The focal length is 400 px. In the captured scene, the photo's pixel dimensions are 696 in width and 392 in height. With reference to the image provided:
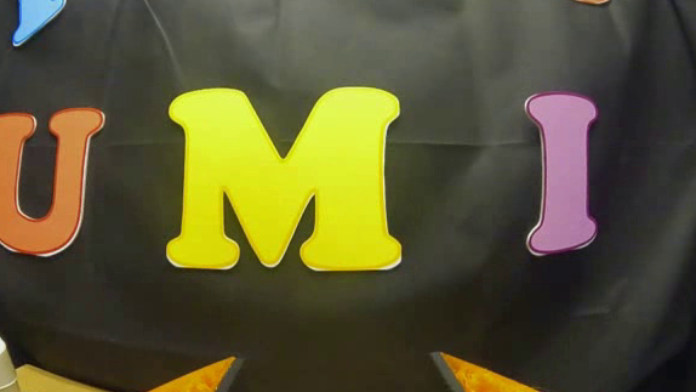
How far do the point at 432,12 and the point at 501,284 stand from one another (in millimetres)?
560

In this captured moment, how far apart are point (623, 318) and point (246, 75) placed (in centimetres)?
89.8

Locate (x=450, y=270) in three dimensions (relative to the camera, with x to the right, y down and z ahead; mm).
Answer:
(162, 133, 594)

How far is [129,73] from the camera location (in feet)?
1.911

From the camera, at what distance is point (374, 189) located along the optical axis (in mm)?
587

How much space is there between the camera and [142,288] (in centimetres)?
56.5

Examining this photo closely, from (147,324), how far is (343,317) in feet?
1.094

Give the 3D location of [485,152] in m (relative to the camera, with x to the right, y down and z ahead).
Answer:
(0.223, -0.079, 0.602)

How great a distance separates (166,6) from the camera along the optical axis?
1.945 feet

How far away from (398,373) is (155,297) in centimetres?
43.5

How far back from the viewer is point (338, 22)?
2.018 ft

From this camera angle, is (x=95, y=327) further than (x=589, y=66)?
No

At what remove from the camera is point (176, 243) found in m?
0.568

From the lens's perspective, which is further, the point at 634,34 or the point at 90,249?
the point at 634,34

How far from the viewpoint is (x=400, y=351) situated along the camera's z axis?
607mm

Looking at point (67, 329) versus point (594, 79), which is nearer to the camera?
point (67, 329)

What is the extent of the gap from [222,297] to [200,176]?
0.716ft

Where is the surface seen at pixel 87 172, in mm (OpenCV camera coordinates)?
(-450, -43, 568)

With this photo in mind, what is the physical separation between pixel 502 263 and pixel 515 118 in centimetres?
27.8

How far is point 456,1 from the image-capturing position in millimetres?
641

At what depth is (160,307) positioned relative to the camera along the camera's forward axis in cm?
56.7
